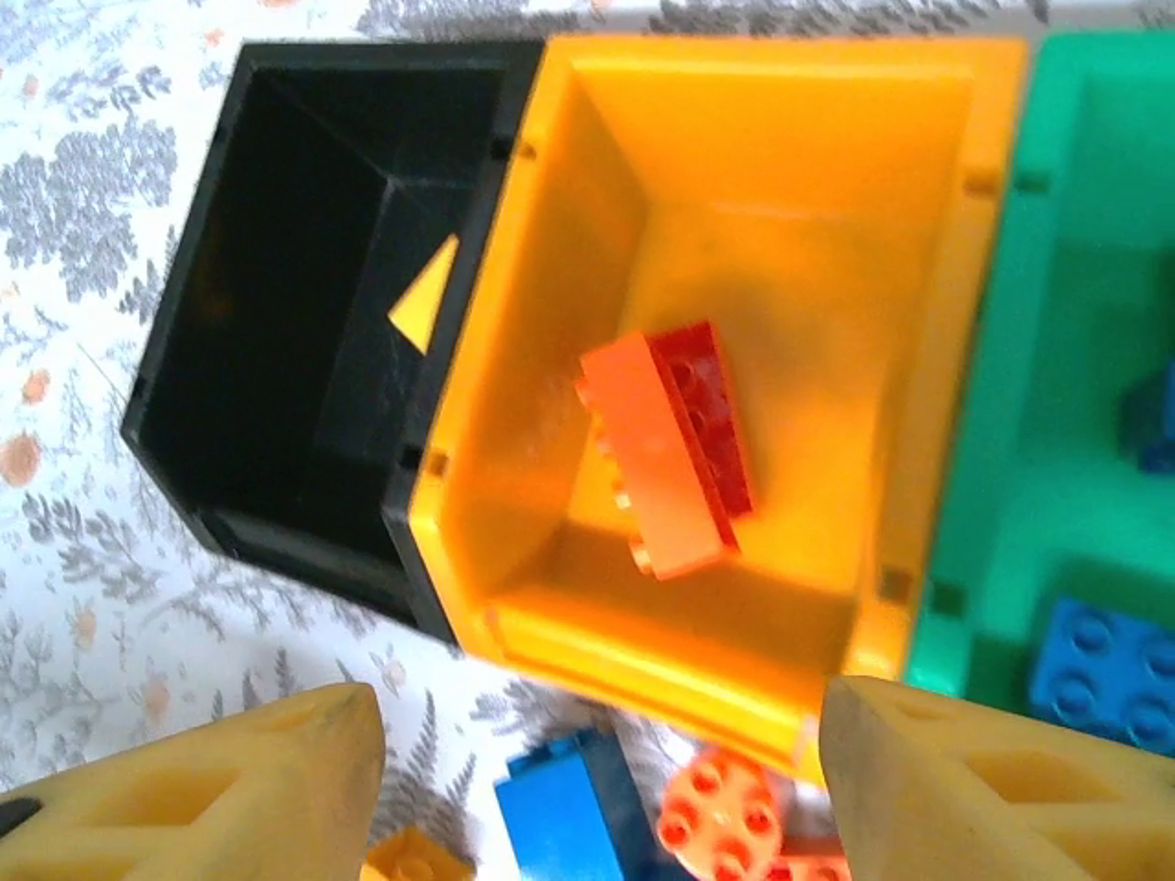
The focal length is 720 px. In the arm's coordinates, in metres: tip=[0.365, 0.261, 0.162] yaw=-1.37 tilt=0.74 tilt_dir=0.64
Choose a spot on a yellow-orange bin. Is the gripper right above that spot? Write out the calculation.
Yellow-orange bin: at (608, 624)
Going straight down, the gripper lands at: (753, 650)
Offset right in the picture ≈ -0.039 m
Offset up in the picture ≈ 0.008 m
Picture right, in the arm's axes = (cos(yaw), sin(yaw)) = (cos(-1.37), sin(-1.37)) = (0.199, -0.980)
Picture up, in the arm's axes = (-sin(yaw), cos(yaw)) = (0.980, 0.199)
Move = offset right · picture right + offset up · picture up = -0.039 · (0.199, -0.980) + 0.008 · (0.980, 0.199) = (0.000, 0.040) m
New position = tip + move = (0.365, 0.261) + (0.000, 0.040) = (0.365, 0.301) m
Distance to move = √(0.000² + 0.040²) = 0.040 m
Lined up (within 0.02 m)? 0.040 ≥ 0.02, so no
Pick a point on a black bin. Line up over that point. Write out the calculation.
Black bin: at (294, 314)
Going straight down, the gripper lands at: (753, 650)
Offset right in the picture ≈ -0.165 m
Offset up in the picture ≈ 0.125 m
Picture right, in the arm's axes = (cos(yaw), sin(yaw)) = (cos(-1.37), sin(-1.37)) = (0.199, -0.980)
Picture up, in the arm's axes = (-sin(yaw), cos(yaw)) = (0.980, 0.199)
Move = offset right · picture right + offset up · picture up = -0.165 · (0.199, -0.980) + 0.125 · (0.980, 0.199) = (0.090, 0.187) m
New position = tip + move = (0.365, 0.261) + (0.090, 0.187) = (0.455, 0.448) m
Distance to move = √(0.090² + 0.187²) = 0.208 m
Lined up already (within 0.02 m)? 0.208 ≥ 0.02, so no
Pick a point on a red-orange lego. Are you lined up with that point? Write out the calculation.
Red-orange lego: at (671, 450)
Going straight down, the gripper lands at: (753, 650)
Offset right in the picture ≈ -0.012 m
Offset up in the picture ≈ 0.052 m
Picture right, in the arm's axes = (cos(yaw), sin(yaw)) = (cos(-1.37), sin(-1.37)) = (0.199, -0.980)
Picture up, in the arm's axes = (-sin(yaw), cos(yaw)) = (0.980, 0.199)
Move = offset right · picture right + offset up · picture up = -0.012 · (0.199, -0.980) + 0.052 · (0.980, 0.199) = (0.049, 0.022) m
New position = tip + move = (0.365, 0.261) + (0.049, 0.022) = (0.414, 0.283) m
Distance to move = √(0.049² + 0.022²) = 0.054 m
Lined up (within 0.02 m)? 0.054 ≥ 0.02, so no
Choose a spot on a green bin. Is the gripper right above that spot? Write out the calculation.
Green bin: at (1047, 459)
Going straight down, the gripper lands at: (753, 650)
Offset right in the picture ≈ 0.085 m
Offset up in the picture ≈ 0.052 m
Picture right, in the arm's axes = (cos(yaw), sin(yaw)) = (cos(-1.37), sin(-1.37)) = (0.199, -0.980)
Picture up, in the arm's axes = (-sin(yaw), cos(yaw)) = (0.980, 0.199)
Move = offset right · picture right + offset up · picture up = 0.085 · (0.199, -0.980) + 0.052 · (0.980, 0.199) = (0.068, -0.073) m
New position = tip + move = (0.365, 0.261) + (0.068, -0.073) = (0.433, 0.188) m
Distance to move = √(0.068² + (-0.073)²) = 0.100 m
Lined up (within 0.02 m)? 0.100 ≥ 0.02, so no
